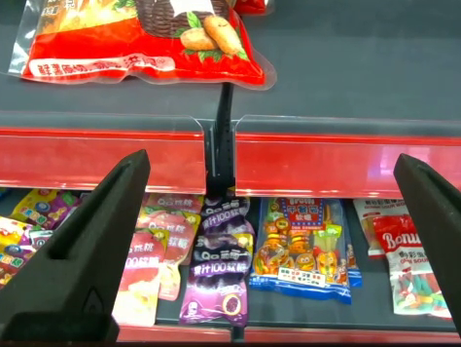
Q: Determine the physical width of the purple packet near x=215, y=296.
A: about 0.100 m
Q: Whats the length of the purple packet near x=215, y=296
A: about 0.153 m
Q: Camera-to-purple packet near x=215, y=296 range?
A: about 0.551 m
